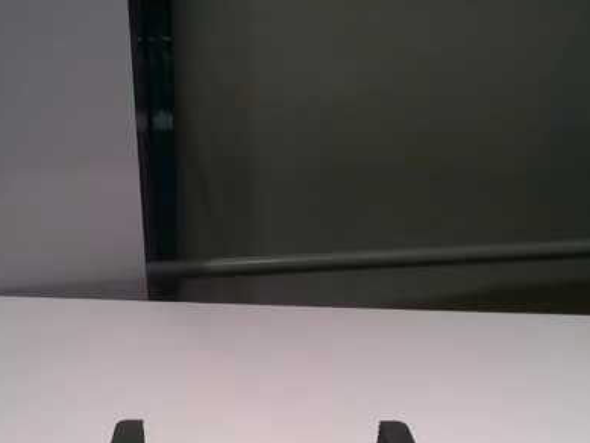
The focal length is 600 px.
Going by depth from the camera, is the spot at pixel (x=9, y=348) the nearer one relative to the spot at pixel (x=363, y=79)? yes
Going by depth from the camera, is the spot at pixel (x=78, y=196) the nearer one relative to the spot at pixel (x=460, y=176)? yes
Going by depth from the camera, is the spot at pixel (x=2, y=276) the nearer one relative to the spot at pixel (x=514, y=358)? no
Say the depth of the spot at pixel (x=11, y=257). [millimetres] A rough figure will do. Spell it out. five hundred forty-six millimetres
